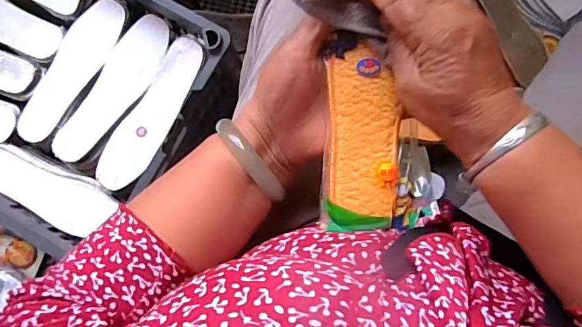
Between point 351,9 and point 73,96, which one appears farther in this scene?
point 73,96

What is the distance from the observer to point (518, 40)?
808mm

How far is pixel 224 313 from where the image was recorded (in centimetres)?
22.3

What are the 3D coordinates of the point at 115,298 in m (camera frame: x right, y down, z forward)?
(-0.113, 0.087, 0.295)

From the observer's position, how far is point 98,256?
0.307m

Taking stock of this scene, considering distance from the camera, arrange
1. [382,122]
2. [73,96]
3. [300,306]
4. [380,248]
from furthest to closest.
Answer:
[73,96] → [382,122] → [380,248] → [300,306]

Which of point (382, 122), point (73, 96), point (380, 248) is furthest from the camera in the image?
point (73, 96)

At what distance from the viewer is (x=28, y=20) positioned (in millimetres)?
660

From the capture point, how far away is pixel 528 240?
292 millimetres

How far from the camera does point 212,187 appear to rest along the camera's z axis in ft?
1.033

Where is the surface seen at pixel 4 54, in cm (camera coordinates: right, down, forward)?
(-40.7, -15.5, 65.2)

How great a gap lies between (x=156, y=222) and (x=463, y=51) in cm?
22.3

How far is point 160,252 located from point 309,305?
5.02 inches

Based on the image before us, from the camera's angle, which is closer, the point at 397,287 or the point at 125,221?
the point at 397,287

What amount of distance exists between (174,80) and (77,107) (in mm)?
148

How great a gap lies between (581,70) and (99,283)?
2.000 feet

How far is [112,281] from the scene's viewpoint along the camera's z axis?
0.976ft

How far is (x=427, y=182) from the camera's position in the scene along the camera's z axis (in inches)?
13.73

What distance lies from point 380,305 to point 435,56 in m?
0.151

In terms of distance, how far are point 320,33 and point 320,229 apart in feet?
0.450

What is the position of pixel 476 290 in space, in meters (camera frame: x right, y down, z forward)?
(0.099, 0.068, 0.246)

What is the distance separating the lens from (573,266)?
0.909 ft

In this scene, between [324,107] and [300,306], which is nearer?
[300,306]
